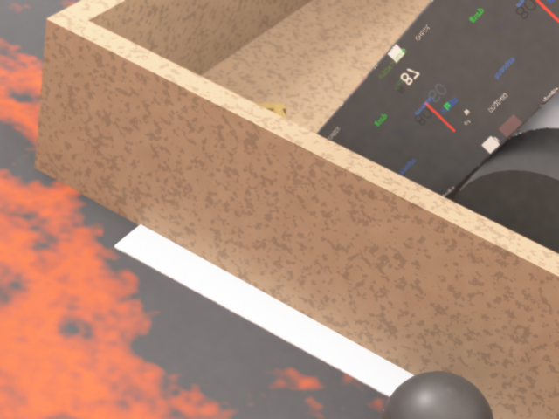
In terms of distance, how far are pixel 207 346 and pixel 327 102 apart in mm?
189

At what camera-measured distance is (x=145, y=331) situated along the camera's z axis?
46.5 cm

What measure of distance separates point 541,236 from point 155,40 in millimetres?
196

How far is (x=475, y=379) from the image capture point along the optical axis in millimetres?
458

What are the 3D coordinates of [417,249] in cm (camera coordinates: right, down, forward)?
(5.0, 1.5, 44.3)

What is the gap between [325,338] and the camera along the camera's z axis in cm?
48.0

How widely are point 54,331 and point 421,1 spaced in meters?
0.355

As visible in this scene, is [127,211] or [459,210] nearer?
[459,210]

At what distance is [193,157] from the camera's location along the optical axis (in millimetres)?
479

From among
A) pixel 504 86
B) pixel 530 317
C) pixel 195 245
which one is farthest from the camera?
pixel 195 245

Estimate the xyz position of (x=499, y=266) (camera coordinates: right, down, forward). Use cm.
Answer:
(7.8, 2.0, 42.8)

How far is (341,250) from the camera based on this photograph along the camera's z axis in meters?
0.462

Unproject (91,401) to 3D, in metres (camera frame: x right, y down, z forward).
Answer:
(-0.067, 0.068, 0.433)

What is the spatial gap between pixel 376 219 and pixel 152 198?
0.343 feet

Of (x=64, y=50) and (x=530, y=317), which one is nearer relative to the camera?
(x=530, y=317)

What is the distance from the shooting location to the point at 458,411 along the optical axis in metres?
0.409

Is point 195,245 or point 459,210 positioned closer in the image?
point 459,210

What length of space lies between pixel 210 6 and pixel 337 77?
8.6 centimetres

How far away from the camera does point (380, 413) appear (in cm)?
45.5

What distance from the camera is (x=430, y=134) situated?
49.5 centimetres

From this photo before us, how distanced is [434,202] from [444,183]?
67 millimetres

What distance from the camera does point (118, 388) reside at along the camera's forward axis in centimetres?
44.0

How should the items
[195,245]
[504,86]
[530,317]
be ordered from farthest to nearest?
[195,245] > [504,86] > [530,317]
